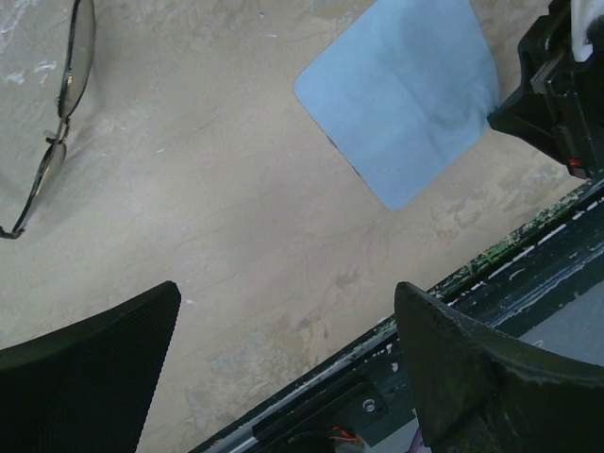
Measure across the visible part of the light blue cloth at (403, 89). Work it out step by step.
Real span: about 13.6 cm
Endpoints: (338, 149), (477, 24)
Apparent span = sqrt((477 - 338)^2 + (149 - 24)^2) = 187 px
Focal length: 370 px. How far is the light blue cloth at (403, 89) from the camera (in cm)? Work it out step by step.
Depth = focal length * real span / apparent span = 370 * 13.6 / 187 = 26.9 cm
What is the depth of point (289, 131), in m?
0.262
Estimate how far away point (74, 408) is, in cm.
8.0
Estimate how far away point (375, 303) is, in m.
0.354
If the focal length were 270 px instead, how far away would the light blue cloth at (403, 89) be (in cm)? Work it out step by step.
Depth = focal length * real span / apparent span = 270 * 13.6 / 187 = 19.6 cm
